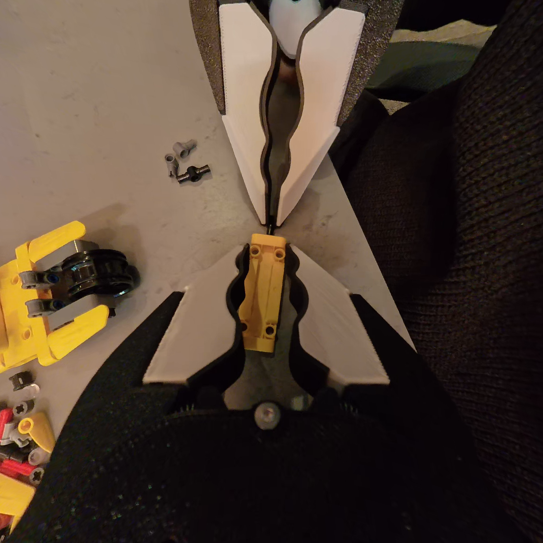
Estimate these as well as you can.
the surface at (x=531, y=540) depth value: 11.5 centimeters.
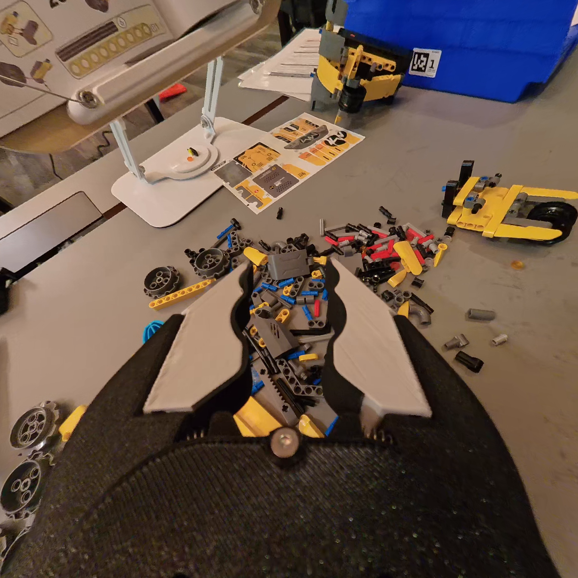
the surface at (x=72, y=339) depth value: 24.8 centimeters.
